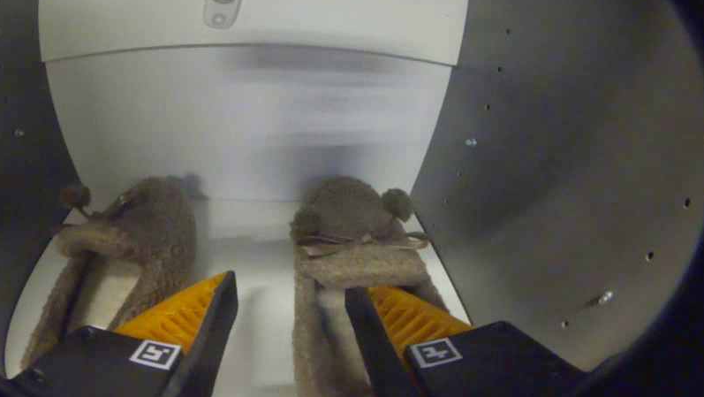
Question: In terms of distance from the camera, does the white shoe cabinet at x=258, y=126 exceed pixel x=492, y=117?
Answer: yes

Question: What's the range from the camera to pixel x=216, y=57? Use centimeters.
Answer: 15.8 centimeters

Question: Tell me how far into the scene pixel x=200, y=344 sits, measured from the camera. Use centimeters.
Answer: 7.2 centimeters

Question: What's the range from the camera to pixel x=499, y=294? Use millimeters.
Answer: 157 millimeters

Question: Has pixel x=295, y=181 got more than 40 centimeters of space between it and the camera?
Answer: no

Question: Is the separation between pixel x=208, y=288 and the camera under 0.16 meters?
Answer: yes

